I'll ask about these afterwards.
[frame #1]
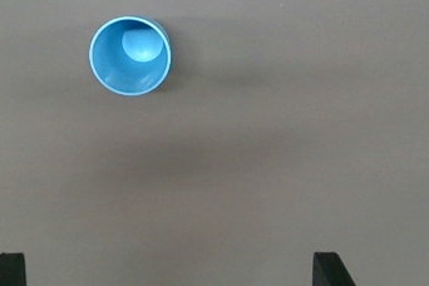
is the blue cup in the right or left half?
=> left
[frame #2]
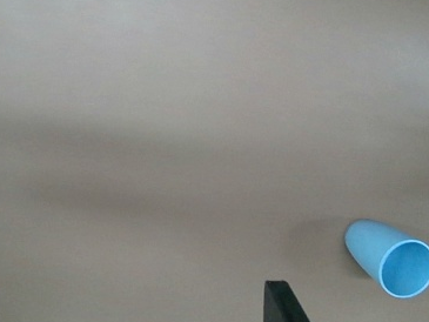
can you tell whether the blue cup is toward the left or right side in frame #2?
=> right
